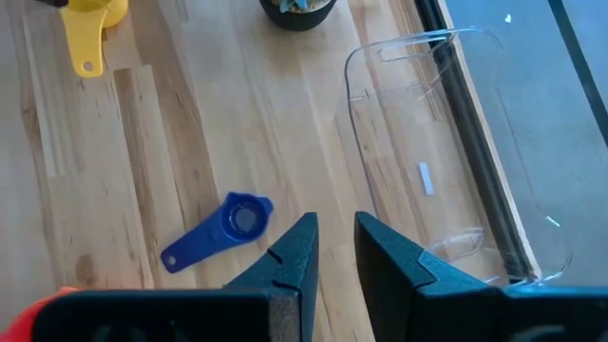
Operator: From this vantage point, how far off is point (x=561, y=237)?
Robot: Point (x=561, y=237) sits about 54.1 inches away.
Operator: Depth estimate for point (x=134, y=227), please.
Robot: 13.5 inches, roughly.
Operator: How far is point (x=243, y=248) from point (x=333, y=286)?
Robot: About 4.5 inches apart.
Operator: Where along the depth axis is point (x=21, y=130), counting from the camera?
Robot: Point (x=21, y=130) sits about 13.6 inches away.
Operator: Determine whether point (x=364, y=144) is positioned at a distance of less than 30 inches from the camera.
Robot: yes
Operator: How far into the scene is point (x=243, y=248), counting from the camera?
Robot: 13.9 inches, roughly.
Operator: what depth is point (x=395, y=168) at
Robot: Roughly 15.4 inches from the viewpoint.
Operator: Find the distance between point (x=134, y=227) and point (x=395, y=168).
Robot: My estimate is 12.5 inches.
